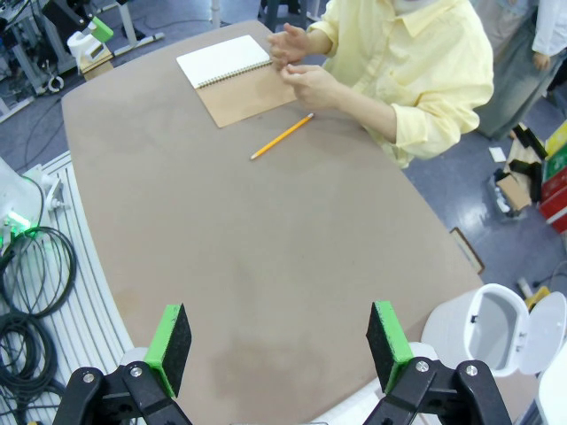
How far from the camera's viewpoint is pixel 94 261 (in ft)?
2.101

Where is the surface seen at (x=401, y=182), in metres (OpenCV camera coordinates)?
(0.239, -0.074, 0.618)

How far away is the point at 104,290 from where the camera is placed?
61.3 centimetres

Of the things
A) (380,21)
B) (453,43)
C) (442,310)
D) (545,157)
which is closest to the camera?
(442,310)

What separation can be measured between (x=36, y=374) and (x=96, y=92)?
2.280 ft

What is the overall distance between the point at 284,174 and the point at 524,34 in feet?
5.390

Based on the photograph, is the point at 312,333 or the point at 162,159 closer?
the point at 312,333

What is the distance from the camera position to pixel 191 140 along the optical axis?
621mm

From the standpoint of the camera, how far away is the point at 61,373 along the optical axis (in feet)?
1.740

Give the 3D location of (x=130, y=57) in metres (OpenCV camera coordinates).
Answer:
(-1.159, -1.235, 2.039)

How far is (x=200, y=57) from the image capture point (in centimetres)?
73.2

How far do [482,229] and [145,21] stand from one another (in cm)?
303.4

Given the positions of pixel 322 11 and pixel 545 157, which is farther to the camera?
pixel 322 11

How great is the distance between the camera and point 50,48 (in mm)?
1580

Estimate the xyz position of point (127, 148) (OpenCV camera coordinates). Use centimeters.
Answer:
(-32.4, -14.8, 60.4)

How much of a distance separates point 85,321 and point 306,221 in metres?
0.518

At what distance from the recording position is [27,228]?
625 millimetres

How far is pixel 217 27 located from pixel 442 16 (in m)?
1.582

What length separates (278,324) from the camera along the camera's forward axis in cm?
48.9

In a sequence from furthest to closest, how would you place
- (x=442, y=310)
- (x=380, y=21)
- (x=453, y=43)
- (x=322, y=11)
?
1. (x=322, y=11)
2. (x=380, y=21)
3. (x=453, y=43)
4. (x=442, y=310)

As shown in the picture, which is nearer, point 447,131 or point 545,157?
point 447,131

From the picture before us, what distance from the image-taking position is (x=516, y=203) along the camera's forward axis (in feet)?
5.145

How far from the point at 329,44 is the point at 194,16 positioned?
2.158 metres
